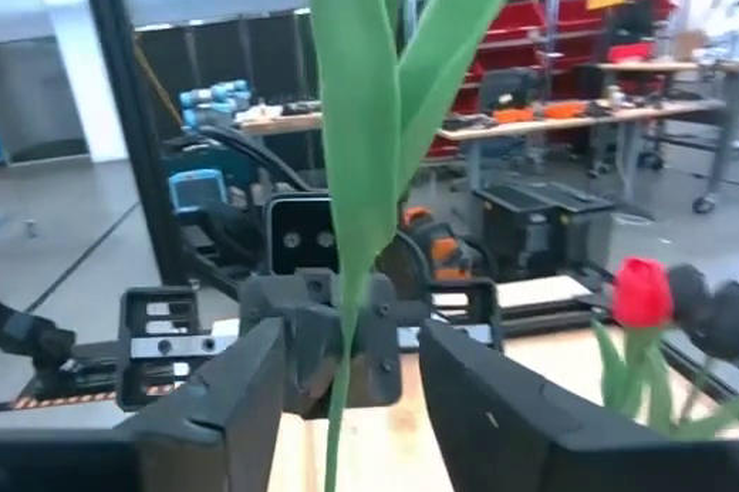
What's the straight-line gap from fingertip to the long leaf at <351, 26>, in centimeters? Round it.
7 cm
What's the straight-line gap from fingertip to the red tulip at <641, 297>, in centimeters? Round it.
28 cm
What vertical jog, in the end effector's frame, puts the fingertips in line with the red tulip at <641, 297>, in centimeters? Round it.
down 7 cm
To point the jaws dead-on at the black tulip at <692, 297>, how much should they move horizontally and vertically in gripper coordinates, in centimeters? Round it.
right 23 cm / down 7 cm
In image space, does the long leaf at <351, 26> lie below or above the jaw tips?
above
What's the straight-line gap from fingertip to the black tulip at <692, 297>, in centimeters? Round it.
29 cm
